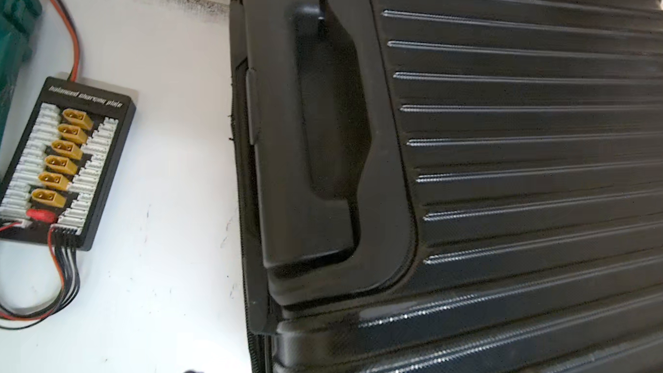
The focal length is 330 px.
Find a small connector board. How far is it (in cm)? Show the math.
Location: (63, 165)
Edges: (37, 242), (87, 86)
Apparent span = sqrt((87 - 37)^2 + (242 - 86)^2) = 164 px
True span ≈ 13.6 cm
Depth = focal length * true span / apparent span = 330 * 13.6 / 164 = 27.4 cm
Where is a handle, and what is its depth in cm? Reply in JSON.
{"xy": [307, 231], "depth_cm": 15.2}
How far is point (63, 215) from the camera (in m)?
0.272
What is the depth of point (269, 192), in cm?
15.7
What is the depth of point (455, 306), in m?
0.152
